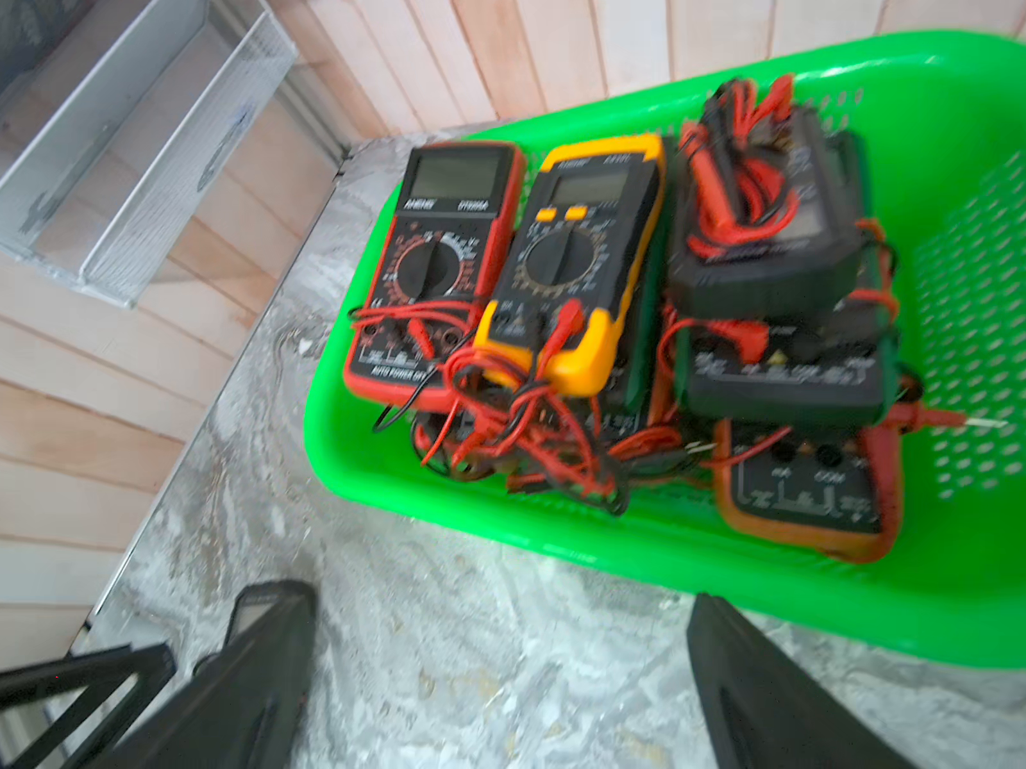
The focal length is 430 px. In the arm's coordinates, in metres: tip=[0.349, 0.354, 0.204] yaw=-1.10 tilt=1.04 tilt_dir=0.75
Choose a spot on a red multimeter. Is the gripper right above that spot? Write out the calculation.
Red multimeter: pixel (438, 266)
Going straight down, the gripper lands at: (647, 634)
Offset right in the picture ≈ -0.084 m
Offset up in the picture ≈ 0.196 m
Picture right, in the arm's axes = (cos(yaw), sin(yaw)) = (cos(-1.10), sin(-1.10)) = (0.454, -0.891)
Picture up, in the arm's axes = (-sin(yaw), cos(yaw)) = (0.891, 0.454)
Move = offset right × picture right + offset up × picture up = -0.084 × (0.454, -0.891) + 0.196 × (0.891, 0.454) = (0.137, 0.164) m
Goal = tip + move = (0.349, 0.354) + (0.137, 0.164) = (0.486, 0.518) m
Distance to move = √(0.137² + 0.164²) = 0.214 m
Lined up (within 0.02 m)? 0.214 ≥ 0.02, so no
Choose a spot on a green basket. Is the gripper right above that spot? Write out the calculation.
Green basket: pixel (1010, 599)
Going straight down, the gripper lands at: (647, 634)
Offset right in the picture ≈ 0.123 m
Offset up in the picture ≈ 0.008 m
Picture right, in the arm's axes = (cos(yaw), sin(yaw)) = (cos(-1.10), sin(-1.10)) = (0.454, -0.891)
Picture up, in the arm's axes = (-sin(yaw), cos(yaw)) = (0.891, 0.454)
Move = offset right × picture right + offset up × picture up = 0.123 × (0.454, -0.891) + 0.008 × (0.891, 0.454) = (0.063, -0.106) m
Goal = tip + move = (0.349, 0.354) + (0.063, -0.106) = (0.412, 0.248) m
Distance to move = √(0.063² + (-0.106)²) = 0.123 m
Lined up (within 0.02 m)? 0.123 ≥ 0.02, so no
